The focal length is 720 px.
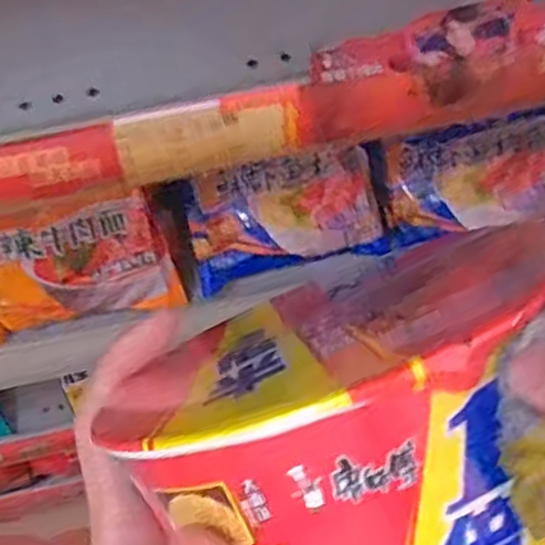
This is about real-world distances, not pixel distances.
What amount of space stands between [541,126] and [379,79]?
0.262 metres

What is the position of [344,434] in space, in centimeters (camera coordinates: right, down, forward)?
(1.5, 3.4, 14.8)

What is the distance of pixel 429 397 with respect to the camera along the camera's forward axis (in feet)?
0.482

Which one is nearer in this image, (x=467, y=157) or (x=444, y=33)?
(x=444, y=33)

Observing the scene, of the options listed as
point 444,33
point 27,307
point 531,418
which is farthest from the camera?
point 27,307

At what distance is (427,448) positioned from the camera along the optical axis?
0.149 meters

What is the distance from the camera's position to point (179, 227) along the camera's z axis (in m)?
0.568

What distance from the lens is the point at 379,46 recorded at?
343 millimetres

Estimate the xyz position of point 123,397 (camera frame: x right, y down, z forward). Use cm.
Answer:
(-5.0, 4.1, 23.6)

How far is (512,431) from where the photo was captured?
14.6cm

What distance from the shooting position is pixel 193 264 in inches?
22.39

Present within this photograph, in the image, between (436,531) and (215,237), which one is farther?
(215,237)

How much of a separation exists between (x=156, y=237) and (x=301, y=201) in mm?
113

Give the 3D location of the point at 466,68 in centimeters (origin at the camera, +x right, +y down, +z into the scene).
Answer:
(9.4, -9.9, 35.8)

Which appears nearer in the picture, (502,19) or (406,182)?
(502,19)

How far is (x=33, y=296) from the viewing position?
528 mm

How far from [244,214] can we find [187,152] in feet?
0.662

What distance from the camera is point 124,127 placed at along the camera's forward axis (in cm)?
34.1

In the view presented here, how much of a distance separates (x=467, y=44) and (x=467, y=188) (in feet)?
0.743

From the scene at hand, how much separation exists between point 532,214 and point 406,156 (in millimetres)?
108

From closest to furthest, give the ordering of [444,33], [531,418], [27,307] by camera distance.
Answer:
[531,418] → [444,33] → [27,307]

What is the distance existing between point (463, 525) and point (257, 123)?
0.239 m

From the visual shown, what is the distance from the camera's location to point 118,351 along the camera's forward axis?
0.242 m
